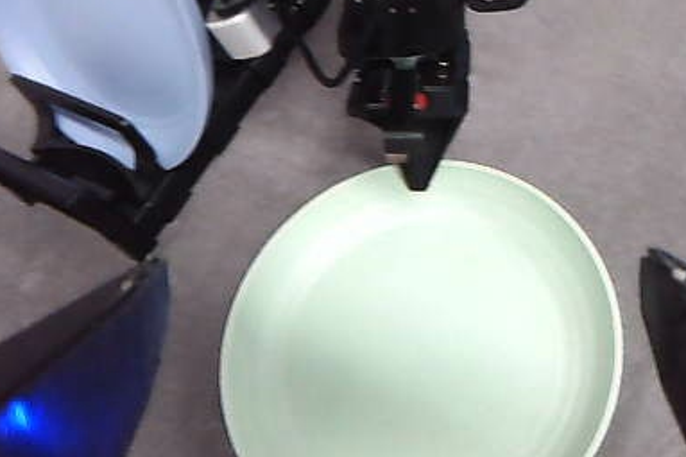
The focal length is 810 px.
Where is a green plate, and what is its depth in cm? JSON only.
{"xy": [421, 348], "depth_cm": 41.6}
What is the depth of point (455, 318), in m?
0.420
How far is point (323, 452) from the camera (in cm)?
39.7
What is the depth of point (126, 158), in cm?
51.8
